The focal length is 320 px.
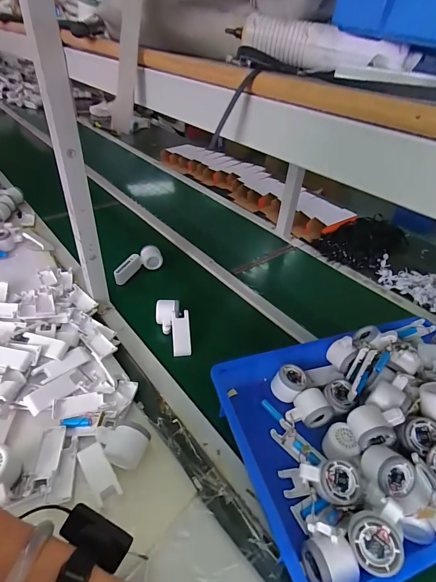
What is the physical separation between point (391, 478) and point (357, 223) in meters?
0.970

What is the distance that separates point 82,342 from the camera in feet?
2.248

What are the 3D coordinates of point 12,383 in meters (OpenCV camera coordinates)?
(-0.365, 0.164, 0.576)

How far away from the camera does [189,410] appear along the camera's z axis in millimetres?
630

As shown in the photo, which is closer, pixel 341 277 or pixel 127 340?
pixel 127 340

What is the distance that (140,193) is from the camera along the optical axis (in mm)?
2717

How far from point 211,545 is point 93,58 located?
0.698m

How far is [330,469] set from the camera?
476 mm

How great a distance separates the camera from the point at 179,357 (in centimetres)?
73.8

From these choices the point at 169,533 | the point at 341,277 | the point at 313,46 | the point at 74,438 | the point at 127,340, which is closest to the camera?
the point at 313,46

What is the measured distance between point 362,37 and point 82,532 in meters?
0.564

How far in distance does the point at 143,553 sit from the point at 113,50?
2.136ft

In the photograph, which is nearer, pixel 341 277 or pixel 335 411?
pixel 335 411

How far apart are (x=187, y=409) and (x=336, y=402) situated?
0.283 m

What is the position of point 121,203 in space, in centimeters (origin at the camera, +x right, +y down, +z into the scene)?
(-37.6, -34.3, 126.8)

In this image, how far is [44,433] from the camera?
1.754 feet

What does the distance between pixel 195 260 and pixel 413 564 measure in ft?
2.642

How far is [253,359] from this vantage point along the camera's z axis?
635mm

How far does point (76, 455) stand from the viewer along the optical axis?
522 mm

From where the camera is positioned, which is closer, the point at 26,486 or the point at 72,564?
the point at 72,564

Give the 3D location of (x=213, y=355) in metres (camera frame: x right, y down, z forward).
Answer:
(-0.010, 0.146, 0.733)

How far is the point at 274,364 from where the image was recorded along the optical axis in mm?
665

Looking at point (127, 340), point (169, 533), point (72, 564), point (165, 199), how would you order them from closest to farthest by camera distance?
1. point (72, 564)
2. point (169, 533)
3. point (127, 340)
4. point (165, 199)
